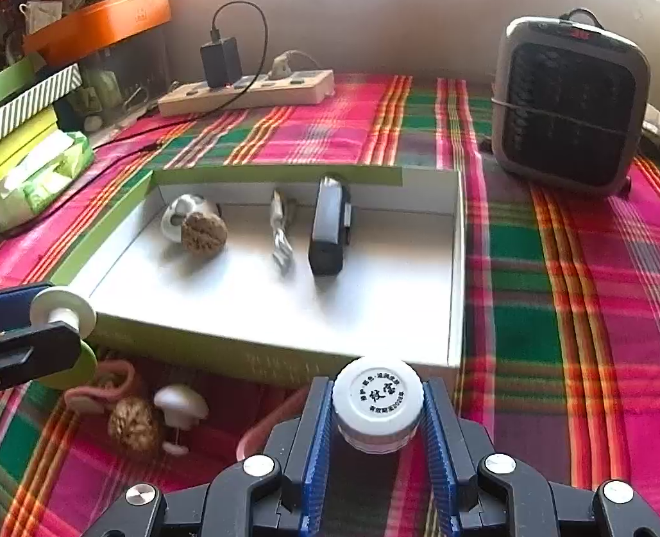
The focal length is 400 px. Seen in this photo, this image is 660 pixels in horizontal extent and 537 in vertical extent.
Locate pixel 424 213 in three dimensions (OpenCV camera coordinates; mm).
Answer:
(63, -37, 260)

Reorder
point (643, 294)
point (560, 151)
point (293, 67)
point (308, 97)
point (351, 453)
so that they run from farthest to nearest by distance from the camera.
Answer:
1. point (293, 67)
2. point (308, 97)
3. point (560, 151)
4. point (643, 294)
5. point (351, 453)

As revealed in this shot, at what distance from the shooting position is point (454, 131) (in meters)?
0.366

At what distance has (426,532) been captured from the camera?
123 mm

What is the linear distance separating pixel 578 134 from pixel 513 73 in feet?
0.211

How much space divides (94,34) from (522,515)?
2.257ft

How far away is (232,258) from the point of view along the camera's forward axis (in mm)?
250

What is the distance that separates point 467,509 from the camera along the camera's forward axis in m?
0.065

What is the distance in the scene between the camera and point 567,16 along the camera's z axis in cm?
22.8

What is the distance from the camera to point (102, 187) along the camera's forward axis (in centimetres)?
37.4

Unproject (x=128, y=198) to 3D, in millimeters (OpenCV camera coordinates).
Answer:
(-155, -54, 272)

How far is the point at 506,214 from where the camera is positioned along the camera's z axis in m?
0.256

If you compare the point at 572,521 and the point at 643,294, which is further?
the point at 643,294

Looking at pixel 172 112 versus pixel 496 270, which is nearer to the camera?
pixel 496 270

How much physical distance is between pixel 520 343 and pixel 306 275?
0.125m

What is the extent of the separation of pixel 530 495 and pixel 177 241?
0.266 metres

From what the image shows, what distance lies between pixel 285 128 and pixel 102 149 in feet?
0.918

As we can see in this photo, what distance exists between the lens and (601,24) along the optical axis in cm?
38.7

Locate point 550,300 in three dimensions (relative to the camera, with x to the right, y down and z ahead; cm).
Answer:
(12.2, 1.7, 19.6)

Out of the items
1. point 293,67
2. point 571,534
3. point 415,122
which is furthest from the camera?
point 293,67

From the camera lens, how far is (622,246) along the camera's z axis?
0.723ft

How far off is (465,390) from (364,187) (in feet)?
0.488

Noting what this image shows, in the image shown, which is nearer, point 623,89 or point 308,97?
point 623,89
